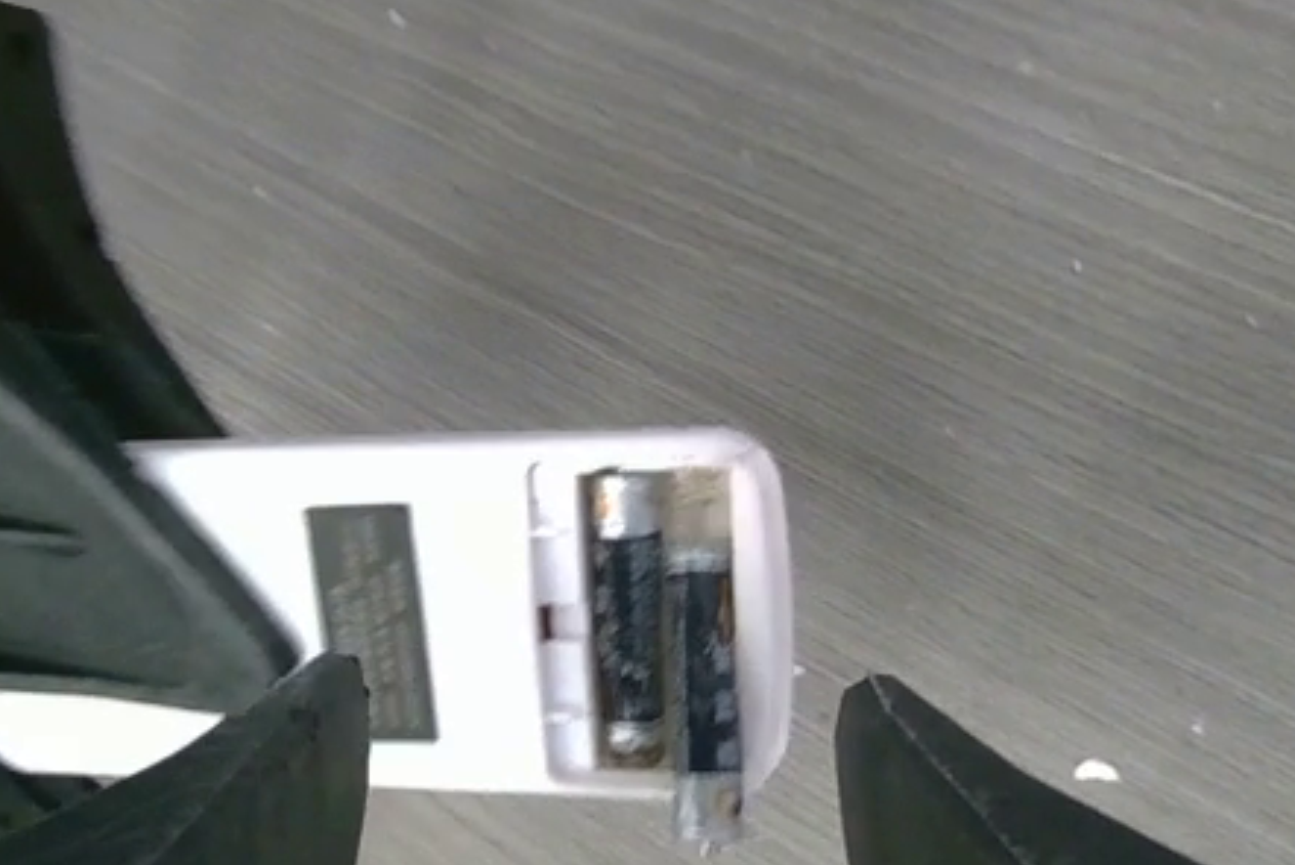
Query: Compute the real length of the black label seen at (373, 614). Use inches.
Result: about 1.4in
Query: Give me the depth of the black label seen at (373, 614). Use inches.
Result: about 7.4in
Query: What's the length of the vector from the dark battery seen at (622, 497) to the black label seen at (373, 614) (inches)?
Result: about 1.7in
